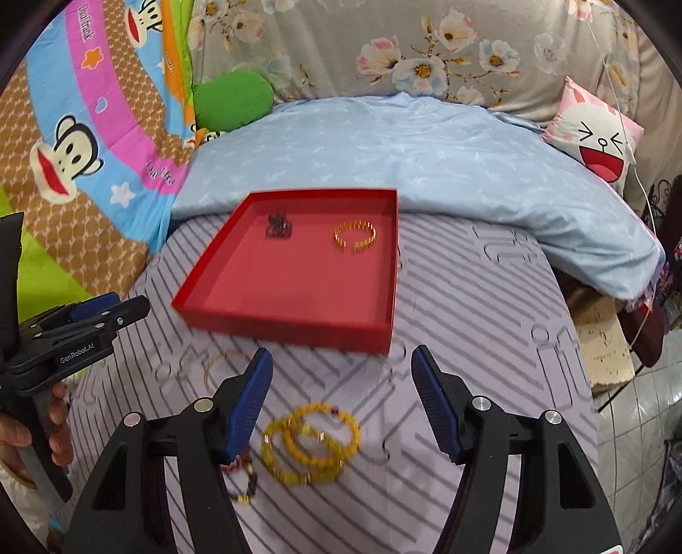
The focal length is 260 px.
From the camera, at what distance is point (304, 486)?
6.81 inches

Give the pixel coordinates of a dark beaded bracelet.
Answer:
(279,226)

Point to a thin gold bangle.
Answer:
[218,369]

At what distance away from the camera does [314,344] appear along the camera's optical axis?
255mm

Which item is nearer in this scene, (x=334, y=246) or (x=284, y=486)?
(x=284, y=486)

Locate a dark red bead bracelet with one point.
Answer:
(243, 475)

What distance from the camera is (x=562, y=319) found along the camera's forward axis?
0.243 m

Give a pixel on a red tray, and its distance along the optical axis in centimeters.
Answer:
[205, 281], 31.4 centimeters

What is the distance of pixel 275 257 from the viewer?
360mm

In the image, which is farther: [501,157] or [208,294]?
[501,157]

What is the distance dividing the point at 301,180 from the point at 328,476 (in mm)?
441

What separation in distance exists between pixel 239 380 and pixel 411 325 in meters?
0.210

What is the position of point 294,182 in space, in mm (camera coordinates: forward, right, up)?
(439, -85, 186)

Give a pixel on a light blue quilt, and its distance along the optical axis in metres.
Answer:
(426, 154), 0.491 metres

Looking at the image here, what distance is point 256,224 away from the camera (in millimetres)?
417

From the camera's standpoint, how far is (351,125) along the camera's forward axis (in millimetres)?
661

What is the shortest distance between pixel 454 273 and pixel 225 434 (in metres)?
0.306

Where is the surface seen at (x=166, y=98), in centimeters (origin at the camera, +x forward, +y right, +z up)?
(50.5, -52.7, 56.7)

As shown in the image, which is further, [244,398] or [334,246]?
[334,246]

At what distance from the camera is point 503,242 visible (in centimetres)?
34.3

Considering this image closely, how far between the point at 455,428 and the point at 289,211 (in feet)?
1.341

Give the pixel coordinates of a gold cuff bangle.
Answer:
(356,237)

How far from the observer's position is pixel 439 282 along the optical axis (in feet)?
0.989
